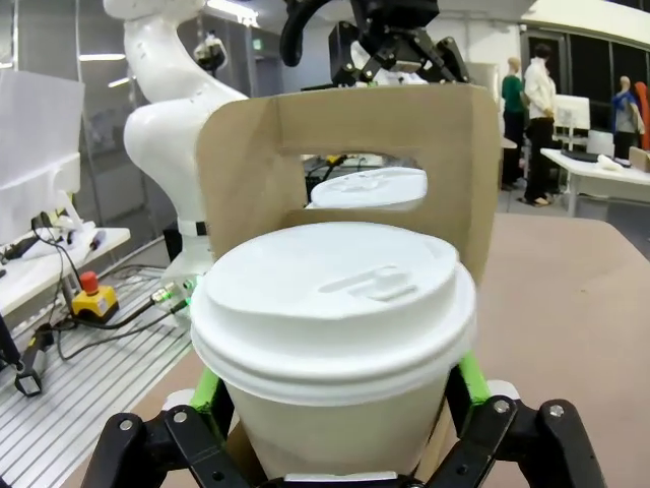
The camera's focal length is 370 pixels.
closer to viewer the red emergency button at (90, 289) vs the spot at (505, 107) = The red emergency button at (90, 289).
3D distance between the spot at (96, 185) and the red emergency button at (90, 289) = 9 feet.
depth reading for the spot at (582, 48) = 14 feet.
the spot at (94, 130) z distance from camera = 9 feet.
